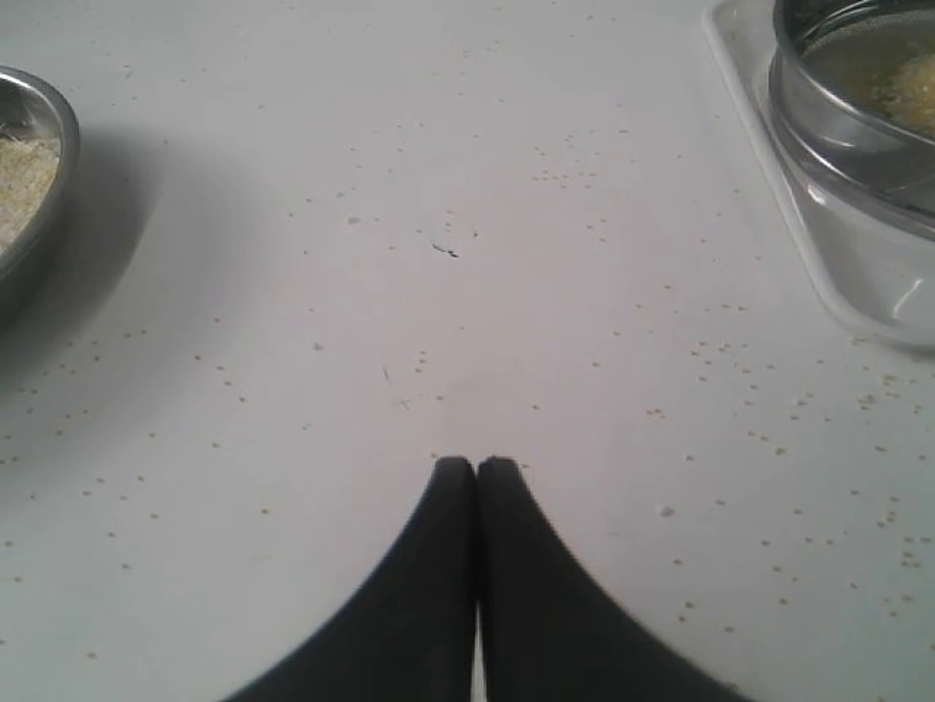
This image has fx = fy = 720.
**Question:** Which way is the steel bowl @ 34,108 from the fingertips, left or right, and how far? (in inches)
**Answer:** For the steel bowl @ 34,108: 8.7 inches left.

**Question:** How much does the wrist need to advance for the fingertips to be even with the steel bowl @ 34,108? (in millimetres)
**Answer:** Around 281 millimetres to go.

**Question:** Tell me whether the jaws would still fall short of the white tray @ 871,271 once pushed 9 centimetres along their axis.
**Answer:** Yes

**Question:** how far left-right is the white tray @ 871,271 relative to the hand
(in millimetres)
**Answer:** It comes to 165 millimetres right.

